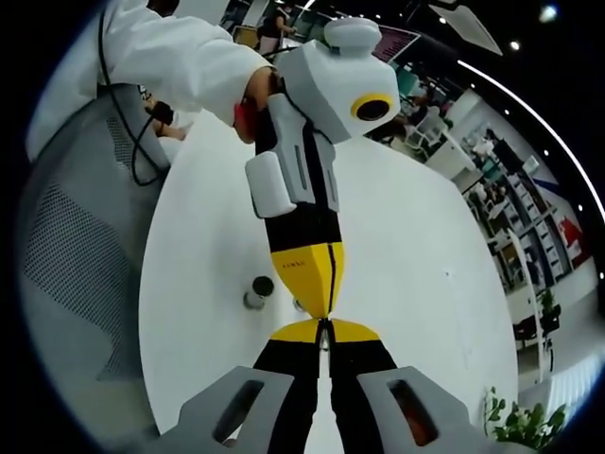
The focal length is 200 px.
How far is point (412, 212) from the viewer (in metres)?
0.47

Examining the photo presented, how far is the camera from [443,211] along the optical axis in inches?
23.26

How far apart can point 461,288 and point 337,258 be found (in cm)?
48.6

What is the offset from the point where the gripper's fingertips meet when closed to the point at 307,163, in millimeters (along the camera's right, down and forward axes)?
(-9, -112, 13)

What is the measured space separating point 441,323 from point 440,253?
0.19 metres

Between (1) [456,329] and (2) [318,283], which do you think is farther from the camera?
(1) [456,329]

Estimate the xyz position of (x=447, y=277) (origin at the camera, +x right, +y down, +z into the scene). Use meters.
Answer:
(0.323, 0.107, 0.407)

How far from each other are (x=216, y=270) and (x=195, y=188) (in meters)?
0.13

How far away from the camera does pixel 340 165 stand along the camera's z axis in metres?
0.43

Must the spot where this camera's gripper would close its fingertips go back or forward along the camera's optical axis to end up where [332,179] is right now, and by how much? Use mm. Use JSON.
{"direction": "forward", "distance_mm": 26}

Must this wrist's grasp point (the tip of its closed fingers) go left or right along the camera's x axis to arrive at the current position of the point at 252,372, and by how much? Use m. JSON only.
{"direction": "left", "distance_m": 0.025}

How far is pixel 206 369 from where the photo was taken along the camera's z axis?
15.2 cm

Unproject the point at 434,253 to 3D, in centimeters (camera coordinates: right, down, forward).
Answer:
(28.9, 4.9, 42.7)

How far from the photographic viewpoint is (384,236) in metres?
0.37

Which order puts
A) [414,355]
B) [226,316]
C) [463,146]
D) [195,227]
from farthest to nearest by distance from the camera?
[463,146] → [414,355] → [195,227] → [226,316]

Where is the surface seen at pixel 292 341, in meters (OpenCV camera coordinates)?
(-0.010, 0.049, 0.083)

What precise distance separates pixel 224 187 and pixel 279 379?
28.0 centimetres

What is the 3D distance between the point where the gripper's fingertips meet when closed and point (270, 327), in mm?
107

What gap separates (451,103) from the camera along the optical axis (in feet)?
12.00

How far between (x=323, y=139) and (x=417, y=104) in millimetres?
2244

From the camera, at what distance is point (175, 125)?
1.933ft

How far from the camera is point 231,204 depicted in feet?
0.88

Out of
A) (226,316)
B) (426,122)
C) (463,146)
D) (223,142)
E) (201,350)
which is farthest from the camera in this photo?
(463,146)

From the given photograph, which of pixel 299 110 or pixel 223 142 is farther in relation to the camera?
pixel 223 142

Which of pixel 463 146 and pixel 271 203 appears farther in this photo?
pixel 463 146

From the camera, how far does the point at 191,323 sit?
0.561 ft

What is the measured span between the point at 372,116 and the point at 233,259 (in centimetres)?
20.9
